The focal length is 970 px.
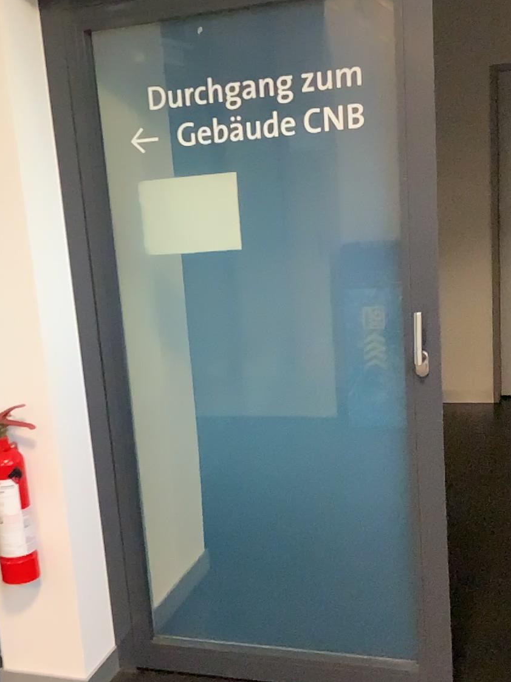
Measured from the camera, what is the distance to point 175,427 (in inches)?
137

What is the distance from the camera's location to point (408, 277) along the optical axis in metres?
2.53

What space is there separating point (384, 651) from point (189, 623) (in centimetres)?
85

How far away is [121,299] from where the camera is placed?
3376 millimetres

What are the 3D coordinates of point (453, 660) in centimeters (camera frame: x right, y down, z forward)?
(61, 99, 304)

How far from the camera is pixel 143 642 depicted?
302cm

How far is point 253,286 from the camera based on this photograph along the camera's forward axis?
2.73 metres

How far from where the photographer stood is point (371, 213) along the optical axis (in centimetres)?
258

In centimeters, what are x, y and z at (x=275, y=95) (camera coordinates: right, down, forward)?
(5, -64, 258)

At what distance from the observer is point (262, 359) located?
276 centimetres

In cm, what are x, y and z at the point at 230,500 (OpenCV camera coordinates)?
(-7, 48, 288)

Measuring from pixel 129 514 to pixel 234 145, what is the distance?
1.14m

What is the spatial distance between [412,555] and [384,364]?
0.55 m

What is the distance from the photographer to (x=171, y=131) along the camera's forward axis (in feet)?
8.80

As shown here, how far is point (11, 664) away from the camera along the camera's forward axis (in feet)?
9.54
